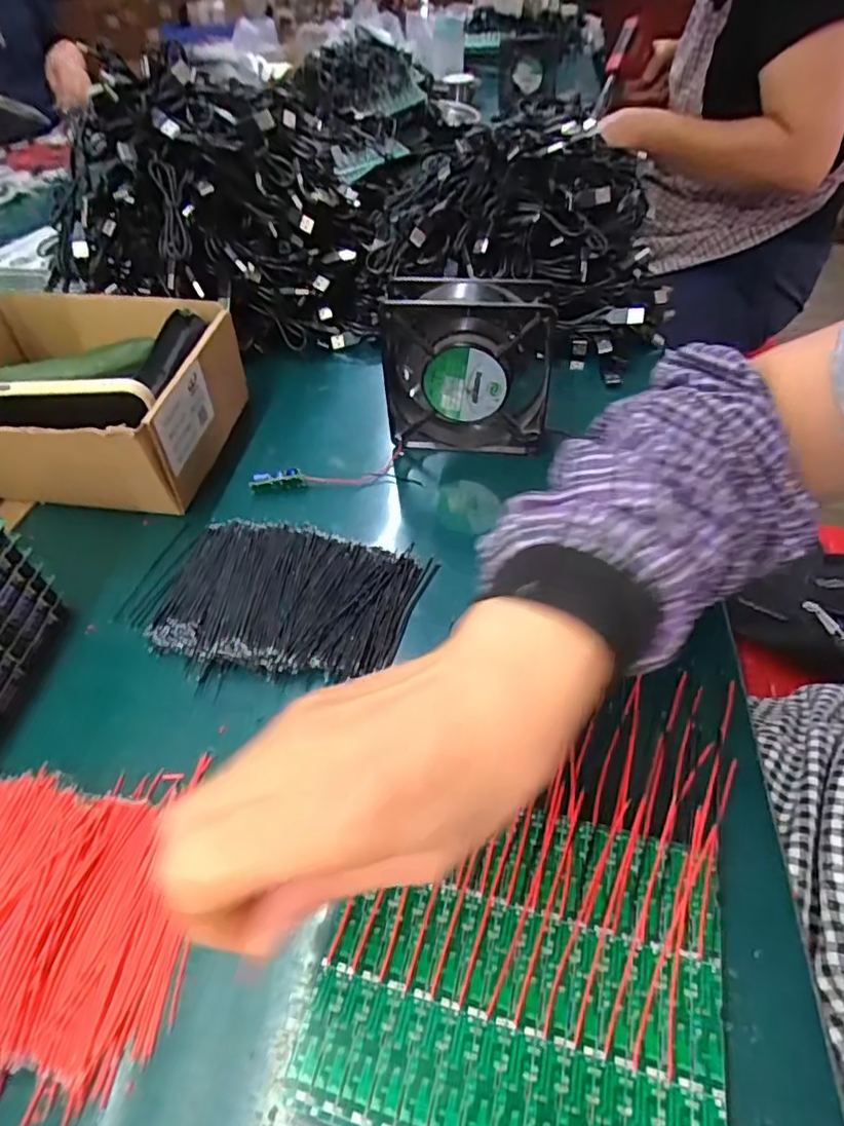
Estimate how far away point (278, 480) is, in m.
0.462
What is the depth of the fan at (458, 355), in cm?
45.5
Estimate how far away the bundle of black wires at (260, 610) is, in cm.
38.6
